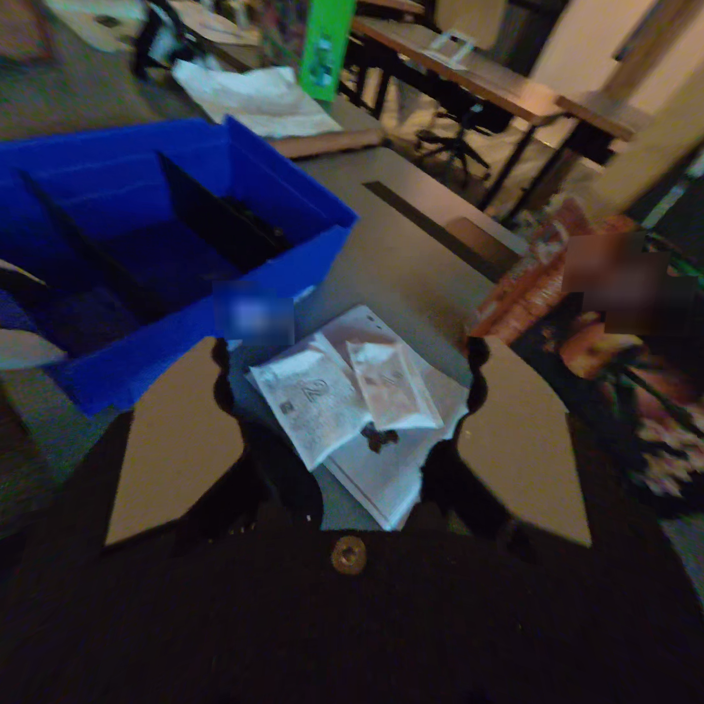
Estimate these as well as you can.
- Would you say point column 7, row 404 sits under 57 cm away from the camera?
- No.
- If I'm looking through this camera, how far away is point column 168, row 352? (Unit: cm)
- Around 22.7 cm.
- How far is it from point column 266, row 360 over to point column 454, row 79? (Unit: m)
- Around 1.789 m.
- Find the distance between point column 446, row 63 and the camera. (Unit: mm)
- Around 1416 mm.
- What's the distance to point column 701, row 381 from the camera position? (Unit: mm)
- Around 232 mm.
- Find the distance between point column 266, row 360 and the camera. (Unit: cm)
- Around 31.0 cm.
